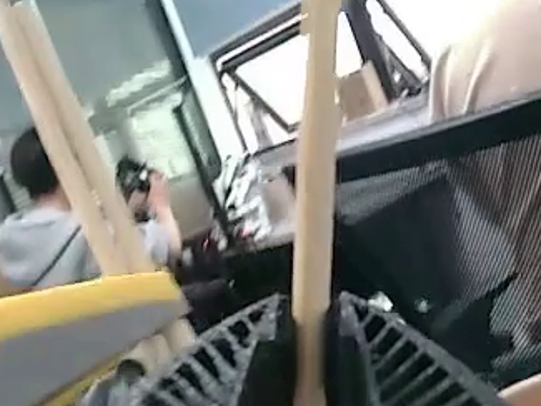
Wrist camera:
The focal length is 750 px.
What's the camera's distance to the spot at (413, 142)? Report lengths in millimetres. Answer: 766 mm
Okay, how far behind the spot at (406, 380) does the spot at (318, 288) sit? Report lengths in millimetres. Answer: 25 mm
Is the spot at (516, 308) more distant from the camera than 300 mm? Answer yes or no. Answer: yes
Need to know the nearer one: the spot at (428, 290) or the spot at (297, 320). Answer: the spot at (297, 320)
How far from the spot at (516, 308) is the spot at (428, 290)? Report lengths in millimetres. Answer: 111 mm
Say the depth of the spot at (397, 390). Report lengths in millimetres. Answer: 102 mm
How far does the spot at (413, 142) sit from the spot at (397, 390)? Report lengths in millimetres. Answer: 682 mm
